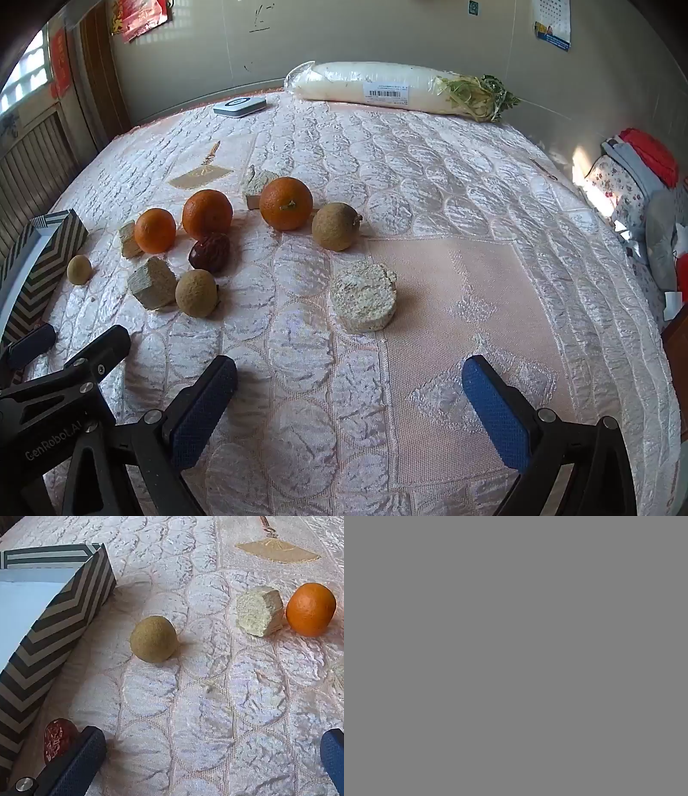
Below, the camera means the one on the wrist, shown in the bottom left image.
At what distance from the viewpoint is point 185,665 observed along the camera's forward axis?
0.137 metres

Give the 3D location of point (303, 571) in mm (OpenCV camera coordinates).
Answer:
(101, -68, 178)

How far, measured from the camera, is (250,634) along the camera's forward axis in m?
0.145

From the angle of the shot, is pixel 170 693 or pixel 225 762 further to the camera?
pixel 170 693

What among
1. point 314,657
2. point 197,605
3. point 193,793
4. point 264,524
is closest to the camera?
point 193,793

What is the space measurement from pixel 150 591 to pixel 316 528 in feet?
0.652

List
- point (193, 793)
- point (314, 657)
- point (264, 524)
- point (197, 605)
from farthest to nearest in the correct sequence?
1. point (264, 524)
2. point (197, 605)
3. point (314, 657)
4. point (193, 793)

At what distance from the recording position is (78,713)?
0.421 feet

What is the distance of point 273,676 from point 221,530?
16.7cm

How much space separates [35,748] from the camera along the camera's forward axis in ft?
0.390

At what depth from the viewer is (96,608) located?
0.168 metres

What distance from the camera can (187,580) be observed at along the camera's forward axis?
0.595 feet

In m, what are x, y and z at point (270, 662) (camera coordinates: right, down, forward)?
(0.052, 0.003, 0.132)

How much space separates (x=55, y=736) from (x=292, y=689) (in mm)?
119

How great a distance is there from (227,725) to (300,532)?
217 millimetres

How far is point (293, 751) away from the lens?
0.101 metres

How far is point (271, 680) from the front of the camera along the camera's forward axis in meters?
0.125

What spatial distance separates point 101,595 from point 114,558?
0.064 metres

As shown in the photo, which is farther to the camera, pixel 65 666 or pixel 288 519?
pixel 288 519

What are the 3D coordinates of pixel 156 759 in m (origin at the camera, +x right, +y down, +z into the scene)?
(-0.008, 0.046, 0.109)

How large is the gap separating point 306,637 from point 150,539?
0.555 feet

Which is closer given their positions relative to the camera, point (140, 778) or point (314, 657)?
point (140, 778)

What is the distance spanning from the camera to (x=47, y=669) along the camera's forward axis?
0.433ft
